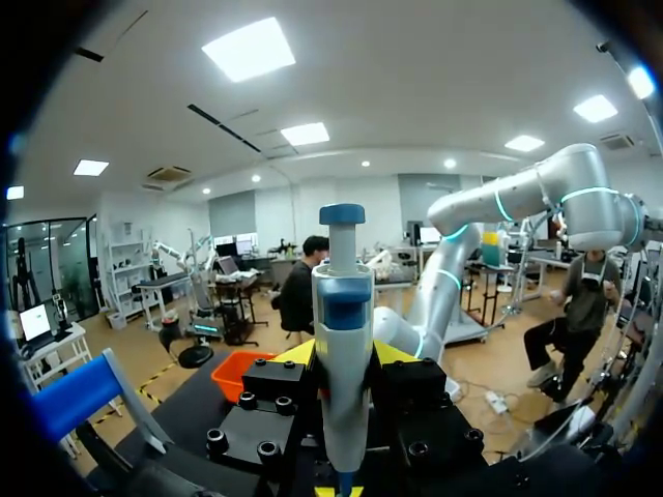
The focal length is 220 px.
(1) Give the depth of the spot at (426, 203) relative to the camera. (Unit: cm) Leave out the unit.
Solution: 506.9
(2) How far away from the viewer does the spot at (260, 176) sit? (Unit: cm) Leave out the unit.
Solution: 420.5
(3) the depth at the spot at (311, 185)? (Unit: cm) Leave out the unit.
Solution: 508.2
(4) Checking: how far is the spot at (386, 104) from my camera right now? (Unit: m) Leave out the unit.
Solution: 2.065
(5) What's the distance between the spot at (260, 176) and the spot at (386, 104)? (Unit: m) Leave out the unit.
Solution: 3.106
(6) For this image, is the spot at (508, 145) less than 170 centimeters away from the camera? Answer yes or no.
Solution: No
